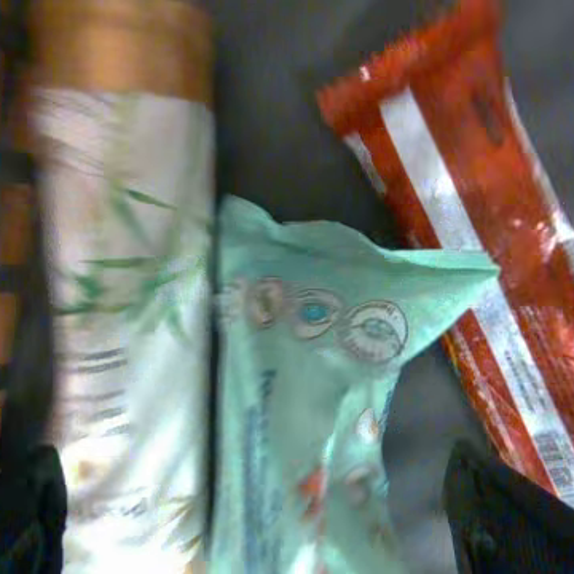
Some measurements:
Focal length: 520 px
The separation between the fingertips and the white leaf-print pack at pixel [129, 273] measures 74 millimeters.
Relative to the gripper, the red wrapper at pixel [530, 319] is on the right.
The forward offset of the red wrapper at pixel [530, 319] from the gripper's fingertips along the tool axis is 45 millimeters.
